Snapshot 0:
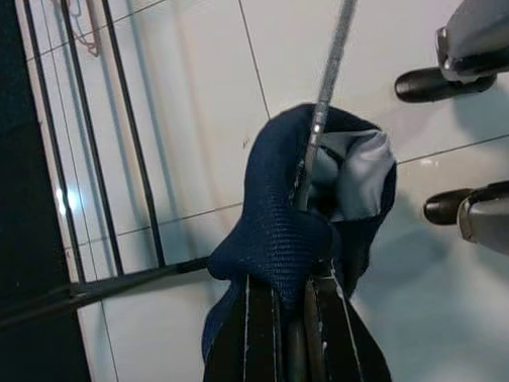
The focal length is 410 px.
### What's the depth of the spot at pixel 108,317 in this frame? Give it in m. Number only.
1.027

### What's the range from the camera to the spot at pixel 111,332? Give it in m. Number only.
1.024

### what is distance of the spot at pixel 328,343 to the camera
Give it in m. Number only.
0.073

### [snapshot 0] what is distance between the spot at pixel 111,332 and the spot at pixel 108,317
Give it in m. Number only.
0.038

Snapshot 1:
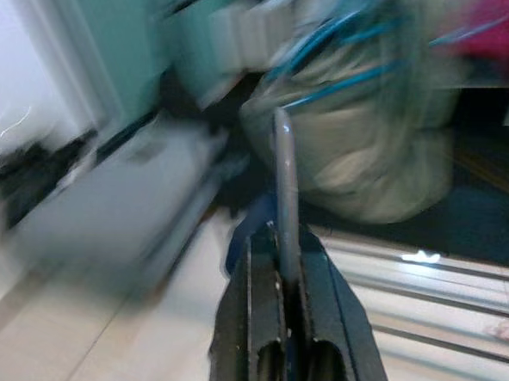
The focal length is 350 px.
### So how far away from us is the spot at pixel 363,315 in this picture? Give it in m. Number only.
0.073

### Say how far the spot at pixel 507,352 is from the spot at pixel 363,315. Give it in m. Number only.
1.042

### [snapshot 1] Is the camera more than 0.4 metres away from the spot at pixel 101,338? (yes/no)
yes

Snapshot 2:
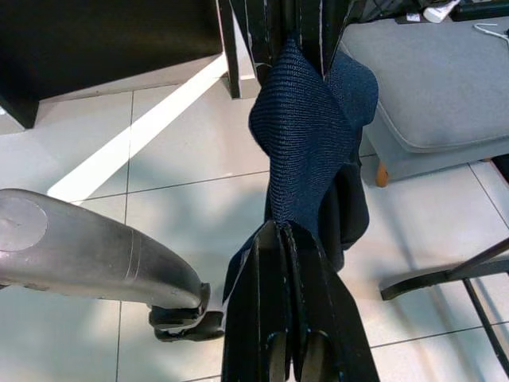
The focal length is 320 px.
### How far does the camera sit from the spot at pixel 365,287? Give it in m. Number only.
0.834

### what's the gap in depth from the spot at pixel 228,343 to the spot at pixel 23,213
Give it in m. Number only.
0.222

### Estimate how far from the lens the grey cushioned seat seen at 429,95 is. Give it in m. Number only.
0.711

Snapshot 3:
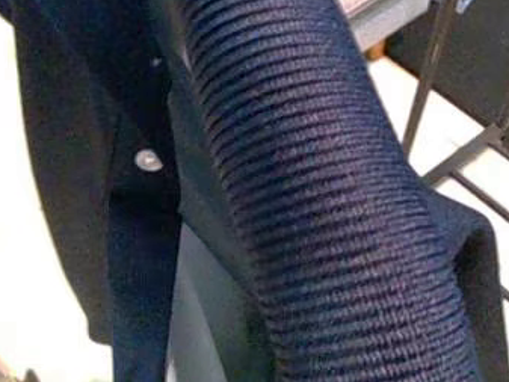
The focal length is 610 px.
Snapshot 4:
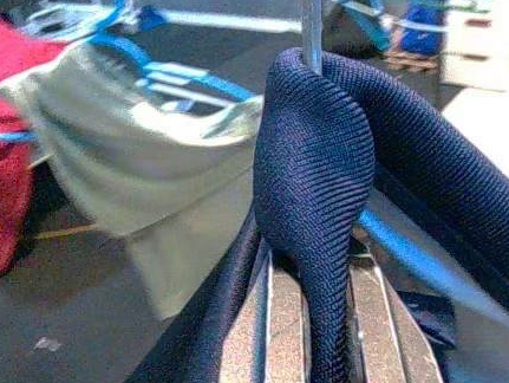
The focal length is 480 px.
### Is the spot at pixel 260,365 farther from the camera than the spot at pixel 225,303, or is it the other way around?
spot at pixel 225,303

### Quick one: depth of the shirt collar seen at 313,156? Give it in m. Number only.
0.084

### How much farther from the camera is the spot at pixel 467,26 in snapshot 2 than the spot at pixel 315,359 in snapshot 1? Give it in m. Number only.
0.746

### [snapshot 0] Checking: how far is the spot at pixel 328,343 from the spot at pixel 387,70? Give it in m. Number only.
0.875

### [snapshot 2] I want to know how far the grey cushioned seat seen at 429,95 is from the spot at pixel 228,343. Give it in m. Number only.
0.791

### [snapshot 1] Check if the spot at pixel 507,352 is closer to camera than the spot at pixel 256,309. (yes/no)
no

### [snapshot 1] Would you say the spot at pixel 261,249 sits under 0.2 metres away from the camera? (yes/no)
yes

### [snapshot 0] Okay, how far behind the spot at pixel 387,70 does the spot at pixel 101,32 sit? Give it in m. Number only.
0.173

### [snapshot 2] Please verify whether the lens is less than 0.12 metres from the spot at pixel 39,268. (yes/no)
no

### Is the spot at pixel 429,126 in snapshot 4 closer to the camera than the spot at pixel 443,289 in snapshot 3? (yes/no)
no

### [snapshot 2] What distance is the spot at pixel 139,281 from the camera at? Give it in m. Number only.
0.409

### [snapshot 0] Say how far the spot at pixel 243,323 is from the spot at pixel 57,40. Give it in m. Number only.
1.179

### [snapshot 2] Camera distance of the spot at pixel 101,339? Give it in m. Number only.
0.808

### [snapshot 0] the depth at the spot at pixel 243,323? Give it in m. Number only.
0.078

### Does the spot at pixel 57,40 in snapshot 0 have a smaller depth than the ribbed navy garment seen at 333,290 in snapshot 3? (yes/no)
no

